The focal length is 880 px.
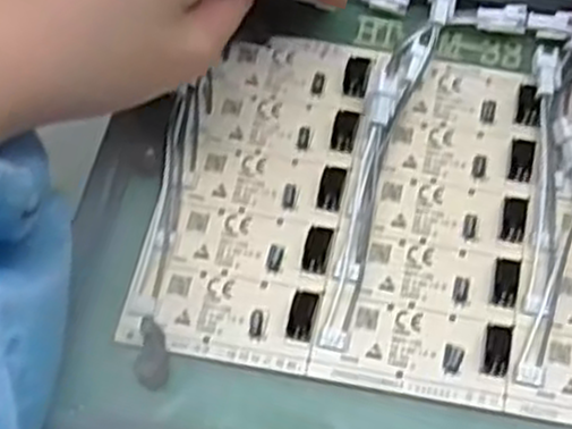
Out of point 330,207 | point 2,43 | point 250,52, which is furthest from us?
point 250,52

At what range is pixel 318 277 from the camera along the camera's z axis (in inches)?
11.95

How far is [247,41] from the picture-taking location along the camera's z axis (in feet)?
1.14

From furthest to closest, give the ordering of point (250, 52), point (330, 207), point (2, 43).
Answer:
1. point (250, 52)
2. point (330, 207)
3. point (2, 43)

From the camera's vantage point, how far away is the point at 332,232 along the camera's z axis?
310 mm

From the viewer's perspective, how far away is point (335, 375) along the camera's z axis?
0.952ft

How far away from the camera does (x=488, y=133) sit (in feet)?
1.06

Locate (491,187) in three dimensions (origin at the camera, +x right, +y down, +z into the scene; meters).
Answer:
(0.074, -0.010, 0.312)

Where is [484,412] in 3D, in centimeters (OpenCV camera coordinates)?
(6.4, 6.4, 28.1)

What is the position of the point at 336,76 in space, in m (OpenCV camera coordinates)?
(0.020, -0.052, 0.336)

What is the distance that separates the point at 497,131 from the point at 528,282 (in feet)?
0.20

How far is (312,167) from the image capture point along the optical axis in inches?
12.68

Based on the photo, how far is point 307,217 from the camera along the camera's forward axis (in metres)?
0.31

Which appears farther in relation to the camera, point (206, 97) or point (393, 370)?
point (206, 97)

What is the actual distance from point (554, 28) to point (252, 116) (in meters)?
0.12

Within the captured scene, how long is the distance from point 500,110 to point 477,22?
0.117 ft

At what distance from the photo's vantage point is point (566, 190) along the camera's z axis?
0.31 meters

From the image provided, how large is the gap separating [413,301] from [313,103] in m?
0.09

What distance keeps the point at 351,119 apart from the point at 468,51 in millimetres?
57

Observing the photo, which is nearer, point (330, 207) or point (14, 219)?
point (14, 219)

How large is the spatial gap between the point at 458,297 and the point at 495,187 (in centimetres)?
4.4

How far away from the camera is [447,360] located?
288 mm

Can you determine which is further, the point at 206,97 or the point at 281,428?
the point at 206,97
